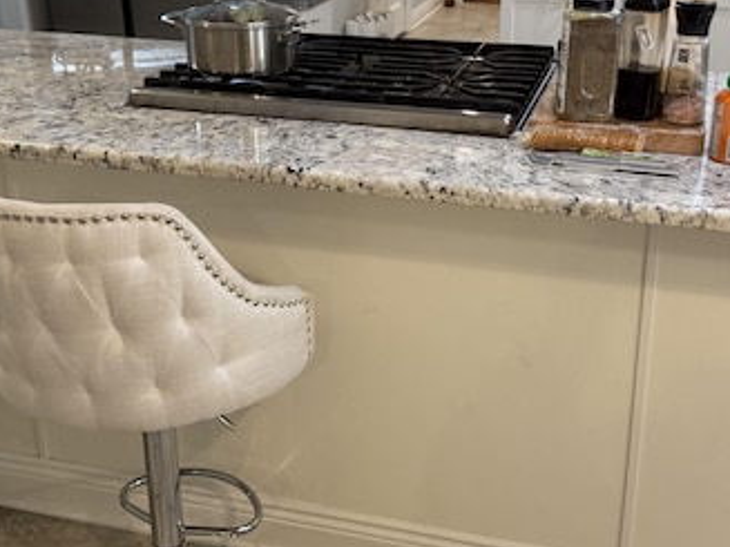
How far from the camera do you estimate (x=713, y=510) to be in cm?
184

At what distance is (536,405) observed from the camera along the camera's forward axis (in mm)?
1857

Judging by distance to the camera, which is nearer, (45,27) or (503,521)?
(503,521)

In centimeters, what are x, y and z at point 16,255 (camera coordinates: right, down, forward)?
(-49, -3, 145)

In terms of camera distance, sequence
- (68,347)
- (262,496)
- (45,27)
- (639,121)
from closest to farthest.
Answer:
(68,347)
(639,121)
(262,496)
(45,27)

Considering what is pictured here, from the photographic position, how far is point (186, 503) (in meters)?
2.22

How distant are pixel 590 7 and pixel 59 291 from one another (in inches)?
38.4

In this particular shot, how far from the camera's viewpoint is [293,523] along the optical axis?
212 centimetres

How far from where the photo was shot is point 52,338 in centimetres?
150

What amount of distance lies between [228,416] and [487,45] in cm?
98

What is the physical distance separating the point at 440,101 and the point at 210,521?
40.7 inches

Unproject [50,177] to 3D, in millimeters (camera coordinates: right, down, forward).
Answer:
(-602, -185, 1948)

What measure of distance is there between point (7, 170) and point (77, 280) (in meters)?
0.65

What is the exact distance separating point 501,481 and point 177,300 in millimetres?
783

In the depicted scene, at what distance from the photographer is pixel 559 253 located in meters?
1.72

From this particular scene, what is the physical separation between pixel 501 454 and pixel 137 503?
0.83 meters

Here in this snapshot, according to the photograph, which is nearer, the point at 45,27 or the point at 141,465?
the point at 141,465

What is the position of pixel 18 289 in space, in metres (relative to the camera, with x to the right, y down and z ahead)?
(-0.50, 0.02, 1.47)

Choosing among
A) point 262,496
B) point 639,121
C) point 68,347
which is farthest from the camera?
point 262,496

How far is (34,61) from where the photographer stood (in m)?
2.31

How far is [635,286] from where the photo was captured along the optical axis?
67.3 inches

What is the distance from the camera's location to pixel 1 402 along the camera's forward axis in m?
2.25

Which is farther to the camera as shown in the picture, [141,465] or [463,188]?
[141,465]
